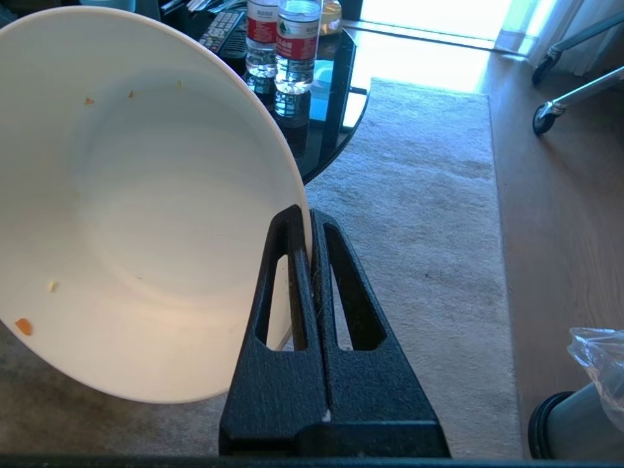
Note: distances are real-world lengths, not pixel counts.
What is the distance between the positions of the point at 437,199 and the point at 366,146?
0.961ft

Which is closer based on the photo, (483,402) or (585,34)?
(483,402)

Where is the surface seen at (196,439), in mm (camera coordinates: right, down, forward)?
(-205, 363, 720)

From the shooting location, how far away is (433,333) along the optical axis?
0.925 metres

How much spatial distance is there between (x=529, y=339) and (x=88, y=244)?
3.238 feet

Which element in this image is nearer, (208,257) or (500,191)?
(208,257)

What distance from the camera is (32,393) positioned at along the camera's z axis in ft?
2.422

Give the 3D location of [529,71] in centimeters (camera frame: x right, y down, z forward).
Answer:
(89.6, -67.7, 182.2)

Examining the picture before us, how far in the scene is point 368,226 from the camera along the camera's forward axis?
3.673ft

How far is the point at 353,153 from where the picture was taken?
1.325m

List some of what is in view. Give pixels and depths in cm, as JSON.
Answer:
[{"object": "small brushed-steel trash bin", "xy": [575, 415], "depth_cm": 72.8}, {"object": "dish", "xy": [115, 208], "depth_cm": 16.7}]

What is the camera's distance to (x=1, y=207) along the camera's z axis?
0.141 meters

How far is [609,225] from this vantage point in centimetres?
122.9

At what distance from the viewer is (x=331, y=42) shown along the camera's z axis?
0.853 meters

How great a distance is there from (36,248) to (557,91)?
77.50 inches

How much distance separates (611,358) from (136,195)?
2.080 feet

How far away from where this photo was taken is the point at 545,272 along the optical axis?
108.7cm

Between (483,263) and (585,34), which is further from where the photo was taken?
(585,34)
